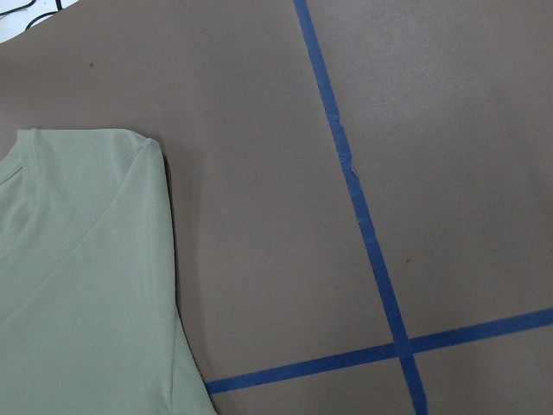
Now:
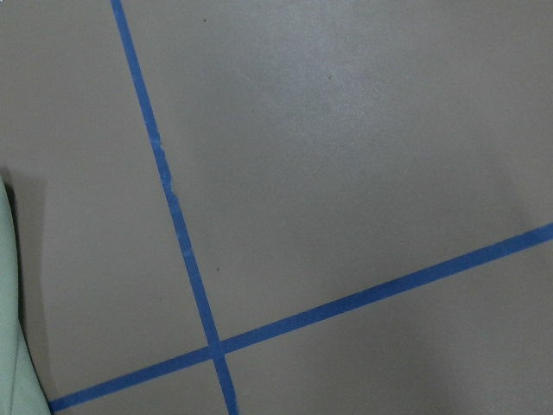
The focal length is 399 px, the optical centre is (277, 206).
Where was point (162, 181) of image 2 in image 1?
[340, 161]
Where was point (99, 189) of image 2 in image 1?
[266, 165]
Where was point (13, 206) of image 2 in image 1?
[168, 177]
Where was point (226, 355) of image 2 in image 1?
[416, 355]
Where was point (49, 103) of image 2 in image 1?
[209, 70]
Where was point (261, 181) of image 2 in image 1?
[463, 167]
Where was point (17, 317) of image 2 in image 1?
[175, 293]
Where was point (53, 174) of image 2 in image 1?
[213, 146]
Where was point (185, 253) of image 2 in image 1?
[367, 240]
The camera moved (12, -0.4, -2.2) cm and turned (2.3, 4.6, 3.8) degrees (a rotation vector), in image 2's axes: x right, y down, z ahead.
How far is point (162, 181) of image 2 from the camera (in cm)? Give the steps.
In image 1: (340, 161)
Lens distortion: small
With the camera's turn undone = (340, 161) rotated by (-2.3, -4.6, -3.8) degrees = (305, 175)
Disparity in x = 305 − 162 = 143 px
Pixels from centre = 305 − 277 = 28 px
Depth = (focal length × move right − pixels from centre × move ahead) ÷ disparity = (399 × 12 − 28 × (-2.2)) ÷ 143 = (4788 − (-61.6)) ÷ 143 = 4849.6 ÷ 143 = 33.9 cm
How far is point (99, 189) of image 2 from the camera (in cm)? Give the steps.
In image 1: (266, 165)
Lens distortion: small
With the camera's turn undone = (266, 165) rotated by (-2.3, -4.6, -3.8) degrees = (232, 183)
Disparity in x = 232 − 99 = 133 px
Pixels from centre = 232 − 277 = -45 px
Depth = (focal length × move right − pixels from centre × move ahead) ÷ disparity = (399 × 12 − (-45) × (-2.2)) ÷ 133 = (4788 − 99) ÷ 133 = 4689 ÷ 133 = 35.3 cm
